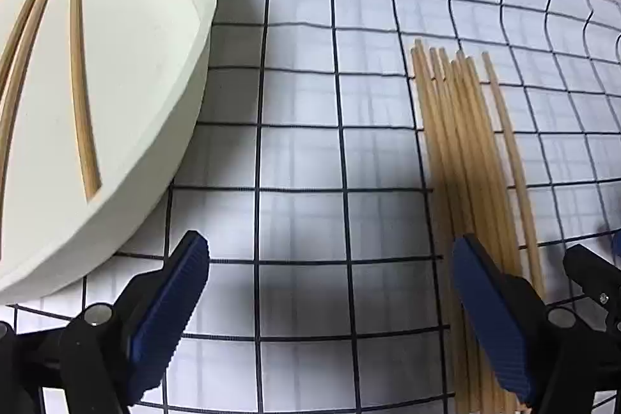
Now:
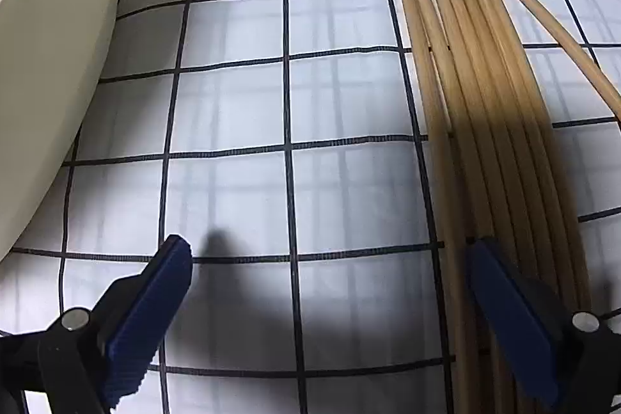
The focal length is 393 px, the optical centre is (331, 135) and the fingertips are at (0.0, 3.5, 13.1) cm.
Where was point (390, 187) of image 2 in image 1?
[408, 221]
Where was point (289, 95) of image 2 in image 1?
[344, 155]
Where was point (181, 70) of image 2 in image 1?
[263, 125]
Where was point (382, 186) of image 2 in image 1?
[404, 220]
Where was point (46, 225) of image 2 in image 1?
[149, 235]
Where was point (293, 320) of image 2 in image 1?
[348, 302]
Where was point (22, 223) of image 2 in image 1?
[128, 232]
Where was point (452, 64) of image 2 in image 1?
[447, 142]
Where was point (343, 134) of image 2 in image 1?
[380, 185]
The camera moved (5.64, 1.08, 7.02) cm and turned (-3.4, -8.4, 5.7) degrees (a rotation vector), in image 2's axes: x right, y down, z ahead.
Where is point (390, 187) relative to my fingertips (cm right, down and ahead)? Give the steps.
Same point in image 1: (408, 221)
Lens distortion: small
Without the rotation = (408, 221) rotated by (3.4, 8.4, -5.7) degrees = (476, 189)
Disparity in x = 476 - 390 = 86 px
Pixels from centre = 476 - 331 = 145 px
Depth = (focal length * move right - pixels from centre * move ahead) / disparity = (393 * 5.64 - 145 * 7.02) / 86 = (2216.52 - 1017.9) / 86 = 1198.62 / 86 = 13.9 cm
Right of the camera = (x - centre x) * depth / focal length = (390 - 331) * 13.9 / 393 = 2.1 cm
Down from the camera = (y - centre y) * depth / focal length = (187 - 135) * 13.9 / 393 = 1.8 cm
From the fingertips = (right, down, depth) - fingertips = (2.1, 1.8, 13.9) - (0.0, 3.5, 13.1) = (2.1, -1.7, 0.8) cm
Between the fingers? maybe
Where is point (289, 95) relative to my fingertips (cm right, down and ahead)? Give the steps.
Same point in image 1: (344, 155)
Lens distortion: small
Without the rotation = (344, 155) rotated by (3.4, 8.4, -5.7) degrees = (403, 127)
Disparity in x = 403 - 289 = 114 px
Pixels from centre = 403 - 331 = 72 px
Depth = (focal length * move right - pixels from centre * move ahead) / disparity = (393 * 5.64 - 72 * 7.02) / 114 = (2216.52 - 505.44) / 114 = 1711.08 / 114 = 15.0 cm
Right of the camera = (x - centre x) * depth / focal length = (289 - 331) * 15.0 / 393 = -1.6 cm
Down from the camera = (y - centre y) * depth / focal length = (95 - 135) * 15.0 / 393 = -1.5 cm
From the fingertips = (right, down, depth) - fingertips = (-1.6, -1.5, 15.0) - (0.0, 3.5, 13.1) = (-1.6, -5.0, 1.9) cm
Between the fingers? no
